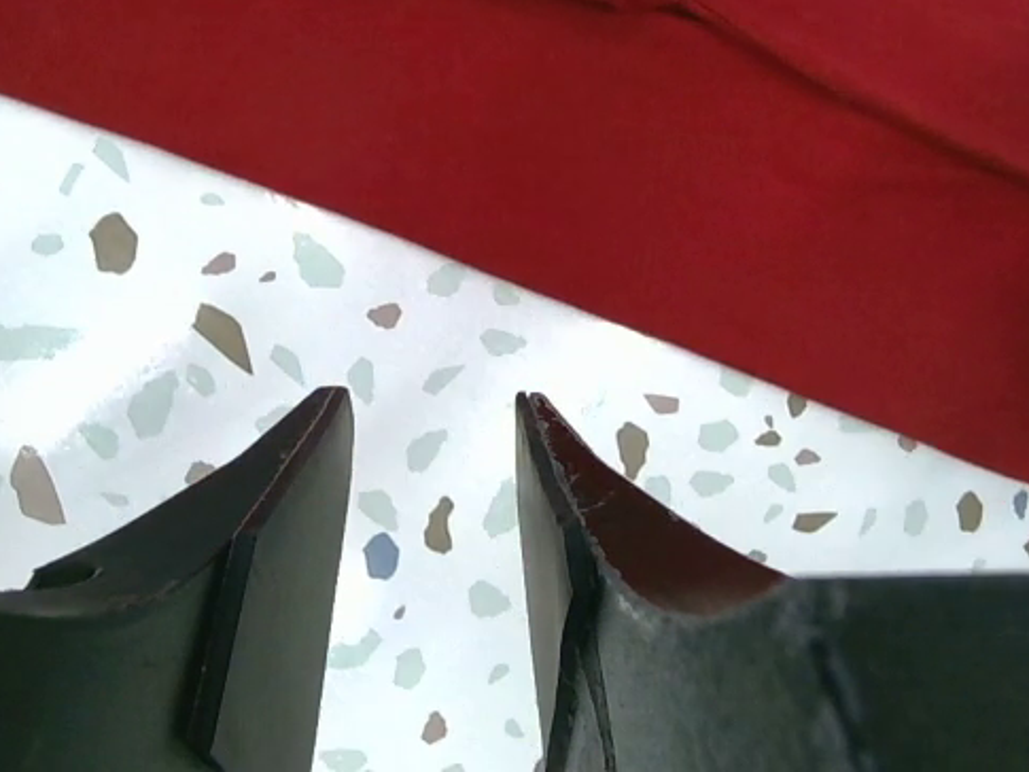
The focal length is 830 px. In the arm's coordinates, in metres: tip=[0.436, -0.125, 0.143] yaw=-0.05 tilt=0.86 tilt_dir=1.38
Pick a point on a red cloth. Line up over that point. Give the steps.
Red cloth: at (836, 158)
Spot straight below the gripper: (383, 344)
Gap right in the image ≈ 0.168 m
Gap up in the image ≈ 0.067 m
Image right, in the arm's axes = (cos(yaw), sin(yaw)) = (cos(-0.05), sin(-0.05)) = (0.999, -0.050)
Image up, in the arm's axes = (-sin(yaw), cos(yaw)) = (0.050, 0.999)
Move = gap right × image right + gap up × image up = 0.168 × (0.999, -0.050) + 0.067 × (0.050, 0.999) = (0.171, 0.059) m
New position = tip + move = (0.436, -0.125) + (0.171, 0.059) = (0.607, -0.066) m
Distance to move = √(0.171² + 0.059²) = 0.181 m
Already lined up (within 0.02 m)? 0.181 ≥ 0.02, so no
